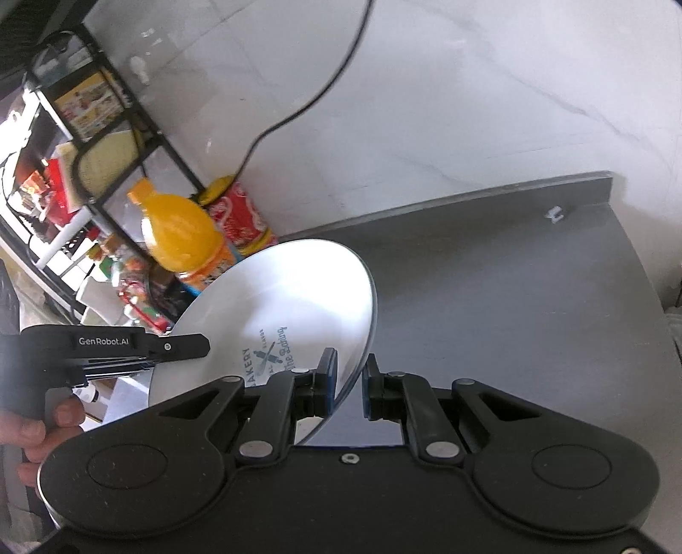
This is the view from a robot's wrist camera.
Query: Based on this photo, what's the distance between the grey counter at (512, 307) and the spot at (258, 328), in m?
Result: About 0.279 meters.
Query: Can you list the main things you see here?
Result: Gripper, plate, bottle, red container, black rack, cable, countertop, hand
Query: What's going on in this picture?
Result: Black grippers, one with a hand behind it, are at a tilted white plate over a grey counter, with a bottle and a cluttered rack against a pale marbled wall.
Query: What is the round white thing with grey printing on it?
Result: It is a white plate with lettering and a crossed design printed on it.
